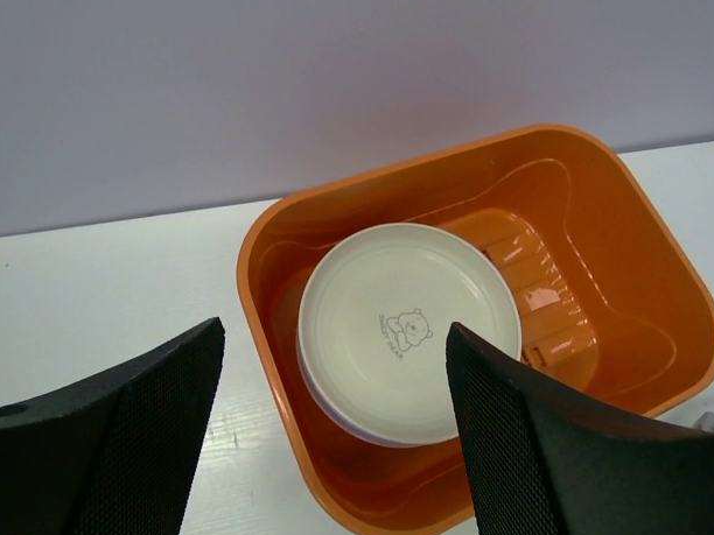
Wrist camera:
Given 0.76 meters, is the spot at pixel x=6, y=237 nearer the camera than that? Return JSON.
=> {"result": true}
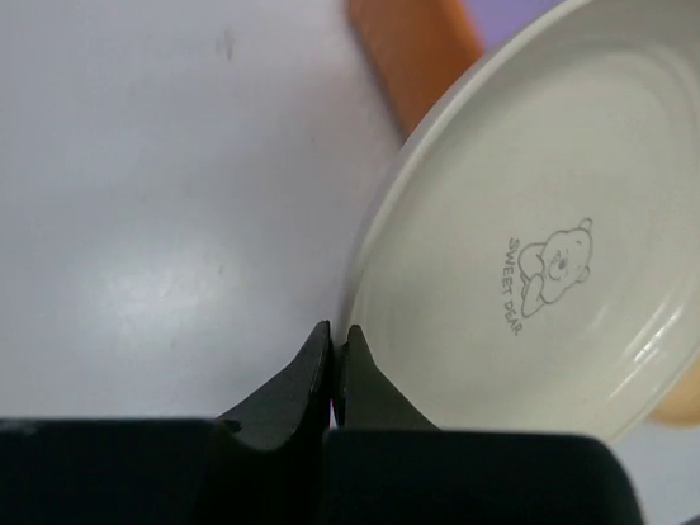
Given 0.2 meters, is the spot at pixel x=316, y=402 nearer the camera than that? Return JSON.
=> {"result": true}
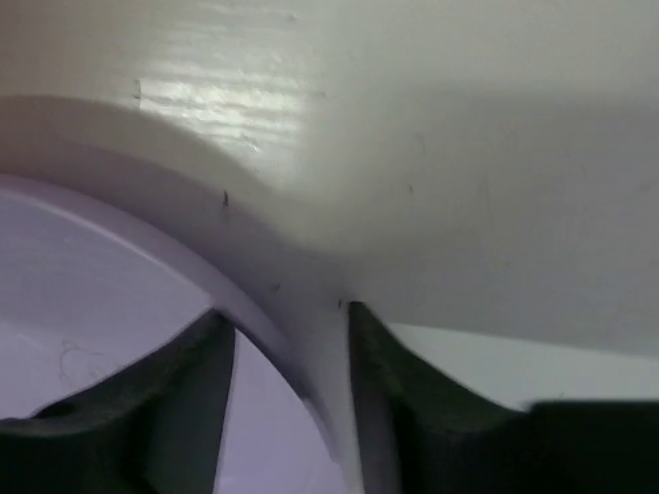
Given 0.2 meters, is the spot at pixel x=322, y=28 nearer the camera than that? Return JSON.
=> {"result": true}
